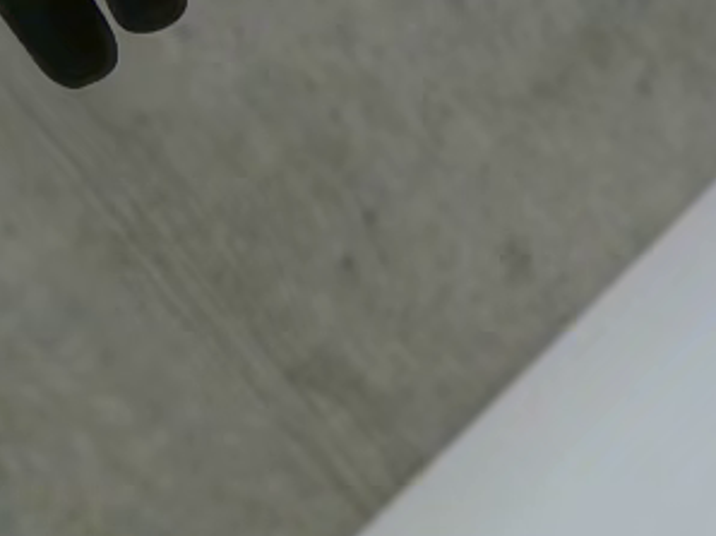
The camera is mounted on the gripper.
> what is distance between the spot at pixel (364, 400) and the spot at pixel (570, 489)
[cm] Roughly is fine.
~23 cm
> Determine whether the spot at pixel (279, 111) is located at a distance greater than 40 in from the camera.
no
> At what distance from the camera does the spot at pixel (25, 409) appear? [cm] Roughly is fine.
~61 cm
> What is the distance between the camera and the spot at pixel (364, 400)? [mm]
~680 mm
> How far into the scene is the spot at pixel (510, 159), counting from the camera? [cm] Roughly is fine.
~75 cm
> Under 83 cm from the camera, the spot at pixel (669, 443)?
yes
